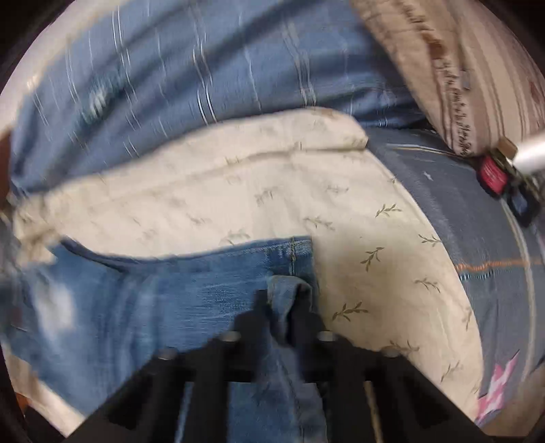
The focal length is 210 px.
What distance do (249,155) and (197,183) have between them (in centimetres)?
7.3

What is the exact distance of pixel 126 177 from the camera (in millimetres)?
297

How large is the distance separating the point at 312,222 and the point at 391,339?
0.115 m

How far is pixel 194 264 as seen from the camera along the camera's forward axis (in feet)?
0.475

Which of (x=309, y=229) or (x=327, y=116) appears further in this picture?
(x=327, y=116)

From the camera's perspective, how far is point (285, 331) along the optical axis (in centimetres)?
10.1

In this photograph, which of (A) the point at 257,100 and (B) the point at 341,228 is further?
(A) the point at 257,100

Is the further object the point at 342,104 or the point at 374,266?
the point at 342,104

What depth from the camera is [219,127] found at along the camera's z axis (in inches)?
11.32

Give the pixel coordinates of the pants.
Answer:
[153, 300]

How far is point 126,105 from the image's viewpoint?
0.865 feet

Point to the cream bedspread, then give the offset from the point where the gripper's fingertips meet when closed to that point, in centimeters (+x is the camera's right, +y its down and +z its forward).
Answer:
(357, 238), offset (6.7, -3.8, 3.7)

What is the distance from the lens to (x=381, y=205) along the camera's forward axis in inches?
7.11

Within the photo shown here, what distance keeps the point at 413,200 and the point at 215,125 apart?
303 millimetres

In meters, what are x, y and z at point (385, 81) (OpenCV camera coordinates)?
(0.201, -0.294, 0.265)

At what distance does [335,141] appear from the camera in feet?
0.745

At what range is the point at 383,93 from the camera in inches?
10.96

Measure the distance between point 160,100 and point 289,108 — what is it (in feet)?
0.761

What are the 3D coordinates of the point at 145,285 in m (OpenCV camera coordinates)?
(-0.107, 0.037, 0.145)
